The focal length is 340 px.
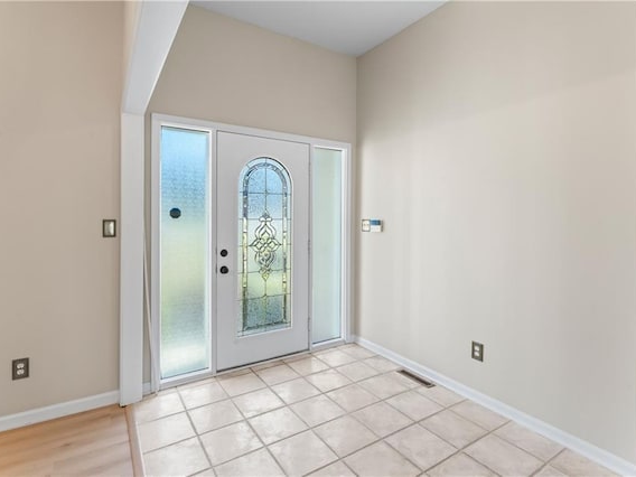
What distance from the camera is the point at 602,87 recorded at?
1896 millimetres

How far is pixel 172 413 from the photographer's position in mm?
2302

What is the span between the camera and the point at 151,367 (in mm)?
2570

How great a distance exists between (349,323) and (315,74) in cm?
258

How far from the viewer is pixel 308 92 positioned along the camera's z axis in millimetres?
3319

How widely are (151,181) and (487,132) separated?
2493 millimetres

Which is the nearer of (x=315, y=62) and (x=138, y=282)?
(x=138, y=282)

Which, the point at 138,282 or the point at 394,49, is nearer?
the point at 138,282

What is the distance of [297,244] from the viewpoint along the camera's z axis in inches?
130

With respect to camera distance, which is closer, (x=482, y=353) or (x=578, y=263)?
(x=578, y=263)

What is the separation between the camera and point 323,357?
3287mm

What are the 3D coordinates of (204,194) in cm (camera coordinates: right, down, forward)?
(-95, -37, 283)

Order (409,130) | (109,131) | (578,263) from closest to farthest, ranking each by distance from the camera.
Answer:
(578,263)
(109,131)
(409,130)

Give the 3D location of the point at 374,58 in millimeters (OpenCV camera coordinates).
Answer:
(562, -1798, 3419)

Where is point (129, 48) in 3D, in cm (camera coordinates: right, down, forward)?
(-100, -101, 178)

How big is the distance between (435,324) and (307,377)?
1162mm

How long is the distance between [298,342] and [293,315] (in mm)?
278

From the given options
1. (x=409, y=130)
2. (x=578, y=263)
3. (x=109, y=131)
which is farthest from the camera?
(x=409, y=130)

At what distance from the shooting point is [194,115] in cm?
273

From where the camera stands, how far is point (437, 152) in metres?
2.82

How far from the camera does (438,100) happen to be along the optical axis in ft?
9.19

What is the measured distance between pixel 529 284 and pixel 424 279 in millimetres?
833

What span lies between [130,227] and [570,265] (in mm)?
2884
